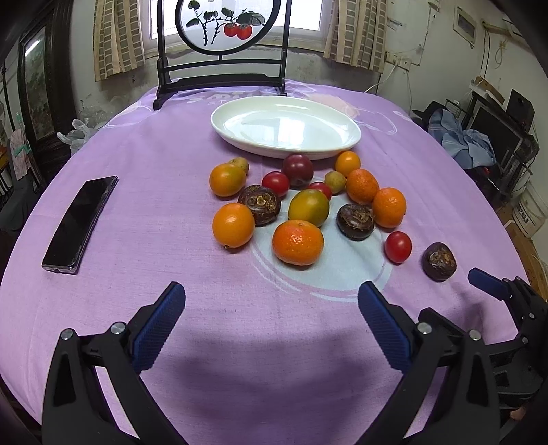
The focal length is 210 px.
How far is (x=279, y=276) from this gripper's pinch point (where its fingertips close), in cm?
4.5

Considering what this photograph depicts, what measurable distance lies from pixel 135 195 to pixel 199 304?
0.558 ft

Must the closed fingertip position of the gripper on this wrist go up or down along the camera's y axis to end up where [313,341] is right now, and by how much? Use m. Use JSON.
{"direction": "down", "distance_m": 0.052}

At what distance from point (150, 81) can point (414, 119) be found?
5.669 ft

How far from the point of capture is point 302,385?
0.381 feet

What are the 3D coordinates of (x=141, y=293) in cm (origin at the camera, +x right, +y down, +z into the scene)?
(-11.3, 6.0, 15.2)

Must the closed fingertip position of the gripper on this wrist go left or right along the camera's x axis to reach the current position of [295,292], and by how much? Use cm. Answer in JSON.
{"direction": "right", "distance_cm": 2.1}

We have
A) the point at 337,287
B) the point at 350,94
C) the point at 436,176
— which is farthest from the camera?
the point at 350,94

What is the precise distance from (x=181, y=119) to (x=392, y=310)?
17.80 inches

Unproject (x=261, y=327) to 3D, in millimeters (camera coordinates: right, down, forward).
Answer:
(-7, 76, 145)

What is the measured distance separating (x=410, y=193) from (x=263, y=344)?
0.934 ft

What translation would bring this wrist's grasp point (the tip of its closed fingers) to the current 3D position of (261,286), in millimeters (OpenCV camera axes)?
(-7, 15, 37)

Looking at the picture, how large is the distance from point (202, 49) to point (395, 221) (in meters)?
0.61

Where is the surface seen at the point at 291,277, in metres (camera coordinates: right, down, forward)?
(0.018, 0.044, 0.174)

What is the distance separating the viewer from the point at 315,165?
284 mm

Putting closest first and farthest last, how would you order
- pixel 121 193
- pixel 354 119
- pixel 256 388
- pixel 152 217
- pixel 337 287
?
pixel 256 388 < pixel 337 287 < pixel 152 217 < pixel 121 193 < pixel 354 119

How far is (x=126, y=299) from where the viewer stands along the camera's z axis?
14.6cm

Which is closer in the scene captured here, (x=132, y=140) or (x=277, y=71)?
(x=132, y=140)

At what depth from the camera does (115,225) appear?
195mm

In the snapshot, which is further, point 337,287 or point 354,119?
point 354,119

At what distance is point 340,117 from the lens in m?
0.36

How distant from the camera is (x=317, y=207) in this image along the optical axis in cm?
19.0

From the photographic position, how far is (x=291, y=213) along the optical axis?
0.647ft

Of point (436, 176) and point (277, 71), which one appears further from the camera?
point (277, 71)

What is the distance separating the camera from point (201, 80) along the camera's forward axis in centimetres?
46.9

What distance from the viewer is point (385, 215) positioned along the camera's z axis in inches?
7.87

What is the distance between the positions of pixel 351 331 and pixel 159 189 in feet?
0.84
